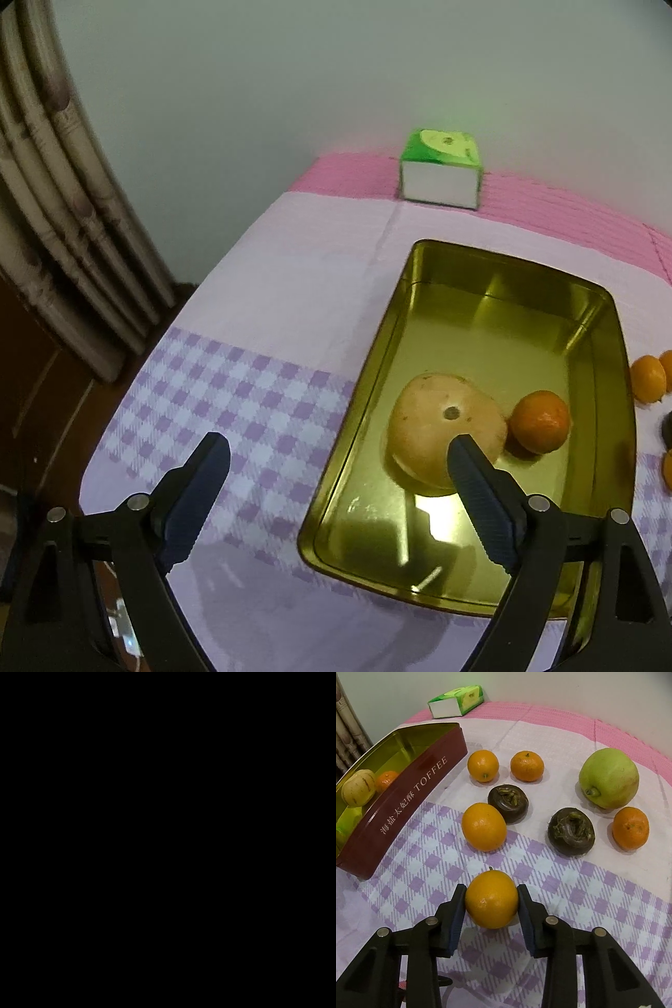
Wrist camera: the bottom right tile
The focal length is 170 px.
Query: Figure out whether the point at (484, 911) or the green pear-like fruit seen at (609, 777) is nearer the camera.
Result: the point at (484, 911)
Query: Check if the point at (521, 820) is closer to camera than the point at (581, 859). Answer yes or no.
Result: no
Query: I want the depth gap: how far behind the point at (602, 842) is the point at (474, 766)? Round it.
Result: 1 inch
